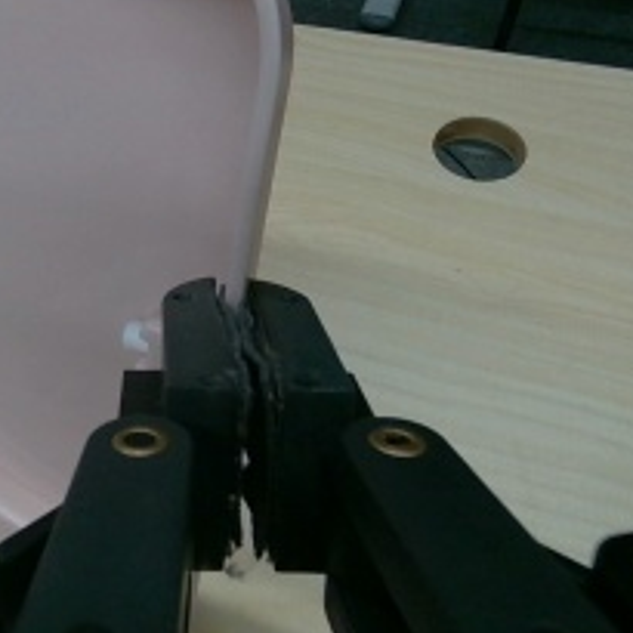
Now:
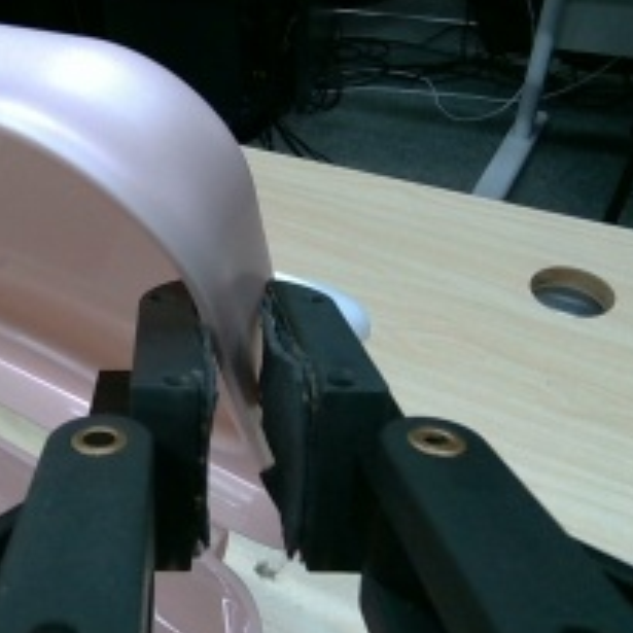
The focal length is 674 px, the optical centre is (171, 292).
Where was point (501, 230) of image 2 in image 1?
[400, 77]
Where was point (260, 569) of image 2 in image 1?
hidden
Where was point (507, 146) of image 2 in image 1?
out of view
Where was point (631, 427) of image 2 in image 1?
[546, 314]
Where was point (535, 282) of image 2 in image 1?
[439, 139]
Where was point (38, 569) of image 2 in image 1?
on the gripper
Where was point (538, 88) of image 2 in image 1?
out of view
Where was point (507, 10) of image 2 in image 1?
out of view
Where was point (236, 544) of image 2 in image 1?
hidden
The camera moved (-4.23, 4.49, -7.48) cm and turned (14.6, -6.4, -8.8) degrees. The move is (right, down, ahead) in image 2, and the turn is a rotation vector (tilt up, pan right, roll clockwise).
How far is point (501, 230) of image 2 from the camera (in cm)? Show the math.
Same point in image 1: (400, 77)
Lens distortion: small
Corrected for the turn = (400, 77) rotated by (-14.6, 6.4, 8.8) degrees = (494, 292)
Parallax in y = 292 - 230 = 62 px
Pixels from centre = 292 - 292 = 0 px
Depth = (focal length * move down - pixels from centre * move ahead) / parallax = (674 * 4.49 - 0 * (-7.48)) / 62 = (3026.26 - 0) / 62 = 3026.26 / 62 = 48.8 cm
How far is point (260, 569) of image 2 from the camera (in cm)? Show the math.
Same point in image 1: hidden, so can't triangulate
Depth by eye ≈ 32.4 cm
